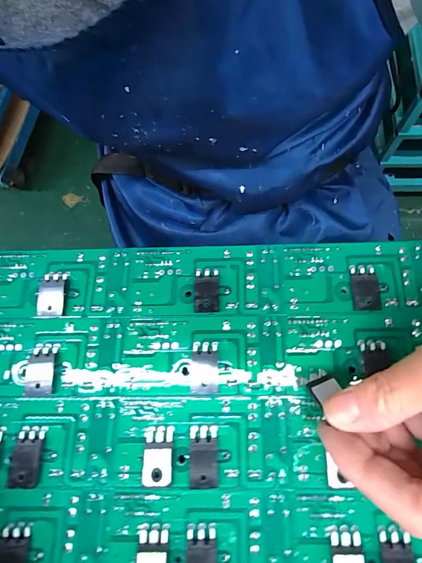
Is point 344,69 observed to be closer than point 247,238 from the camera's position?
Yes

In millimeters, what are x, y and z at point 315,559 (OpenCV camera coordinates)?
(53, 133, 182)

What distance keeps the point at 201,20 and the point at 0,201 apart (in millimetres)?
1321

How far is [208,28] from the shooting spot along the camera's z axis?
0.448 feet

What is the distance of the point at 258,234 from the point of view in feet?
1.08

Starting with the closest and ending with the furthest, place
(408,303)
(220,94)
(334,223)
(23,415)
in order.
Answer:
(220,94) < (408,303) < (23,415) < (334,223)

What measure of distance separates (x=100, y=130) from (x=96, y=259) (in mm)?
83

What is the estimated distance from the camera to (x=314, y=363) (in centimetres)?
19.6

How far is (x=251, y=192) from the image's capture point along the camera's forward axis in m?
0.28

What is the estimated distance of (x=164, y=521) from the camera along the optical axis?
196 millimetres

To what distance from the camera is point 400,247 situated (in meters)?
0.20

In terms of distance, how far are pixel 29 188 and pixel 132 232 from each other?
0.94 meters

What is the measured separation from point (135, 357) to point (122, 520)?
7.9cm

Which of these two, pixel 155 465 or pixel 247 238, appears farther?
pixel 247 238

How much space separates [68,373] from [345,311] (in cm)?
16.6

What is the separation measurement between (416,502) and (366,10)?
20.8 cm

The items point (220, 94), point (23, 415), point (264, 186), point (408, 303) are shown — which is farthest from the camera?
point (264, 186)

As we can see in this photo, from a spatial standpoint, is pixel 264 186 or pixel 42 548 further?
pixel 264 186

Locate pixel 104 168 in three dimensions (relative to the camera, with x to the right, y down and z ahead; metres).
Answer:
(-0.113, -0.127, 0.365)

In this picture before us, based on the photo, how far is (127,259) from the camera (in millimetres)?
223

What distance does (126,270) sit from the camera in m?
0.22

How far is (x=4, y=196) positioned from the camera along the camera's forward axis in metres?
1.22

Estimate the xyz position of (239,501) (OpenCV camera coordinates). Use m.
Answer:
(0.017, 0.111, 0.192)
